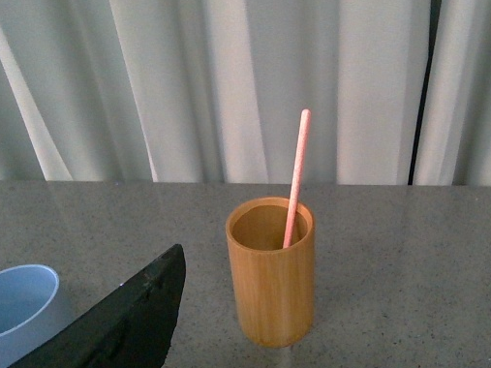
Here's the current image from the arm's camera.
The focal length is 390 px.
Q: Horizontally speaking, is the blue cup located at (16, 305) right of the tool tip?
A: no
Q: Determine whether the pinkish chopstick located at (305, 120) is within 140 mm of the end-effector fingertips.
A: no
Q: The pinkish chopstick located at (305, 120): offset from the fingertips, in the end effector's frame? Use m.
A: You'd move 0.008 m to the left, 0.072 m down and 0.262 m forward.
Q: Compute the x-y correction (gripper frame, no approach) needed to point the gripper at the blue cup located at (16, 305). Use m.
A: Aligning the claw with the blue cup located at (16, 305) in the gripper frame takes 0.271 m to the left and 0.213 m down.
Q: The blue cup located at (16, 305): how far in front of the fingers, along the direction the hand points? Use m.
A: I'd say 0.163 m.
